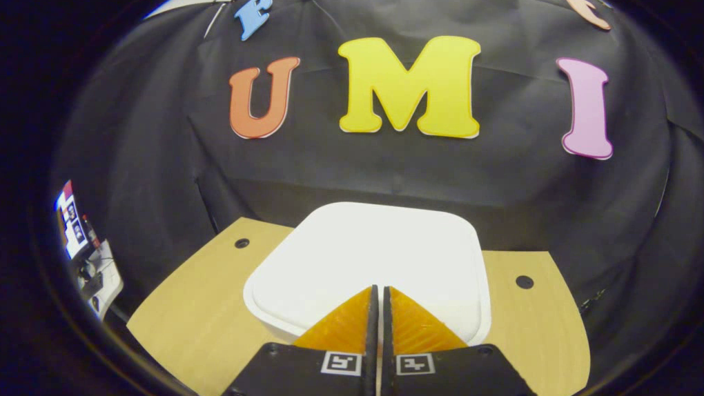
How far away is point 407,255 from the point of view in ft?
0.690

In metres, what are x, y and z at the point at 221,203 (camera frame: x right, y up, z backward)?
(-0.584, -0.025, -0.859)

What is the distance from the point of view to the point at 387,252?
0.219 m

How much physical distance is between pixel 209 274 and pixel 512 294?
0.795 metres

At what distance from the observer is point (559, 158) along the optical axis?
1.076 ft

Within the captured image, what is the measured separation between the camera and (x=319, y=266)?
0.203 metres

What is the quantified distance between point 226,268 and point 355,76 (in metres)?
0.672

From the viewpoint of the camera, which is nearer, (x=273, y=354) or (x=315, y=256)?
(x=273, y=354)

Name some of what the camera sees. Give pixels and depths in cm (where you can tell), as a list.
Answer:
- wooden table [196,319]
- white garbage bin [368,257]: 21.5 cm

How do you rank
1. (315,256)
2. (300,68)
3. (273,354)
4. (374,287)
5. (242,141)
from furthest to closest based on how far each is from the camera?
(242,141)
(300,68)
(315,256)
(374,287)
(273,354)

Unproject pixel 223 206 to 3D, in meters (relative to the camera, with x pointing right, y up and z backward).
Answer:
(-0.578, -0.039, -0.861)

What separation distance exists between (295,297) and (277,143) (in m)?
0.562

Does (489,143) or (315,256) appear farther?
(489,143)

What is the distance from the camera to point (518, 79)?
1.034 ft

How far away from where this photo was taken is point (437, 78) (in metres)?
0.402

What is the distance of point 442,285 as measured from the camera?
16.7cm

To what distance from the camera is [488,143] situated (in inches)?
16.11

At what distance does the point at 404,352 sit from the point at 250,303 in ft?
0.404
